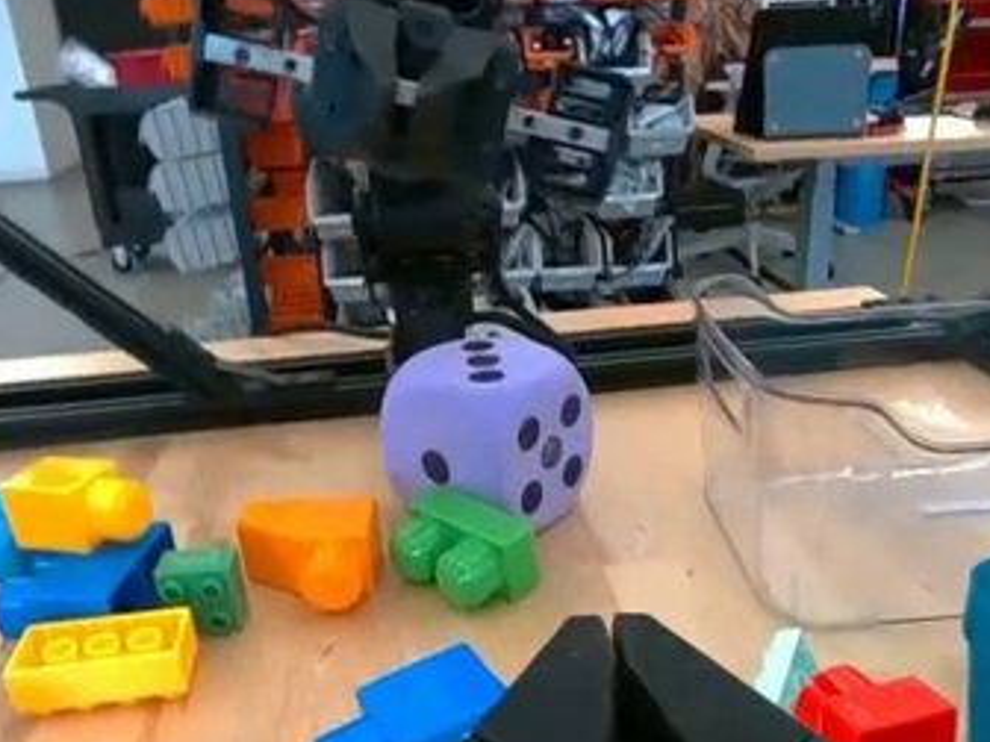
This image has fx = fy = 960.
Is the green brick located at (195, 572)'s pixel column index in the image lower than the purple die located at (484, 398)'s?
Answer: Yes
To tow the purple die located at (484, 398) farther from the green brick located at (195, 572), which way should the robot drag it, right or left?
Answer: Right
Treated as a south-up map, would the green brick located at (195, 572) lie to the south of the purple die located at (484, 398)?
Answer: No
